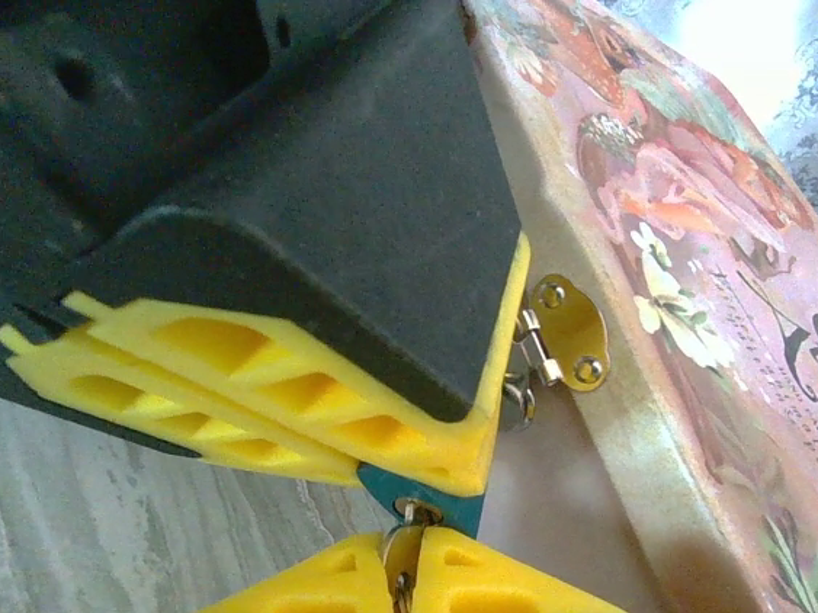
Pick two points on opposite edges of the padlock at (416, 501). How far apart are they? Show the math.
Real size ≈ 2.0 cm
Endpoints: (365, 488), (480, 518)
Size in the image = √((480 - 365)² + (518 - 488)²) = 119 px
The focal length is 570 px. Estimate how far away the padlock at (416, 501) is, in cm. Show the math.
Depth = focal length · real size / size in the image = 570 · 2.0 / 119 = 9.6 cm
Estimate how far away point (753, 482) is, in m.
0.100
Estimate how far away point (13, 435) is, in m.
0.116
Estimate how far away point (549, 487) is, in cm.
11.5
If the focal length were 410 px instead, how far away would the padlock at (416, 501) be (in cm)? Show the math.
Depth = focal length · real size / size in the image = 410 · 2.0 / 119 = 6.9 cm
